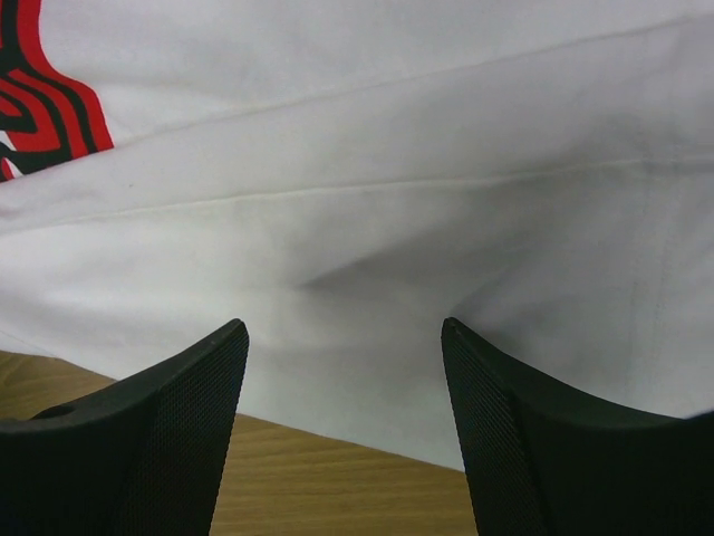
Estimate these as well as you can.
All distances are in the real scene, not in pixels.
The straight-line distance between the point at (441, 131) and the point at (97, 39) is 131 mm.
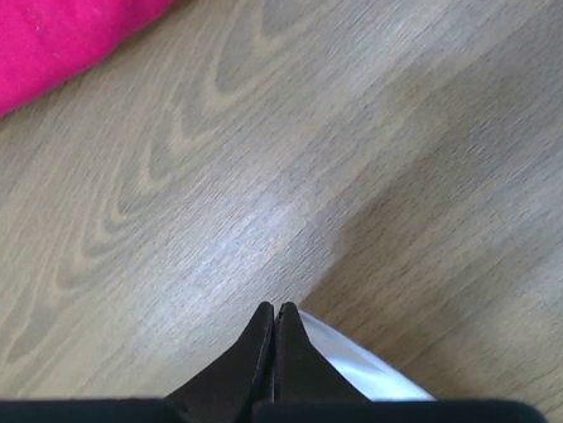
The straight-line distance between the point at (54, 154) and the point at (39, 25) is 57 mm.
